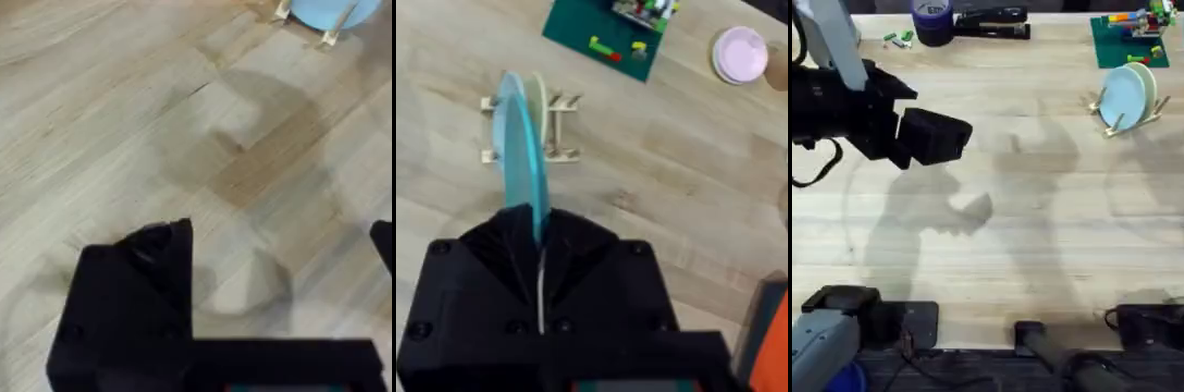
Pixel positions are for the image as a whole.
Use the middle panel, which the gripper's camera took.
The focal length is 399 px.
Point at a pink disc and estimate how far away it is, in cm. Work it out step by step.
Pixel: (741, 55)
Endpoints: (721, 37), (763, 70)
Size in pixels = sqrt((763 - 721)^2 + (70 - 37)^2) = 53 px
Actual size: about 8.0 cm
Depth = focal length * actual size / size in pixels = 399 * 8.0 / 53 = 60.2 cm
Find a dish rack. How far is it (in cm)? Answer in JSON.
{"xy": [558, 139], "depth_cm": 52.9}
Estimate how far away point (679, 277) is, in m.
0.569
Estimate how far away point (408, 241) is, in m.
0.498
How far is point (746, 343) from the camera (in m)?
0.584
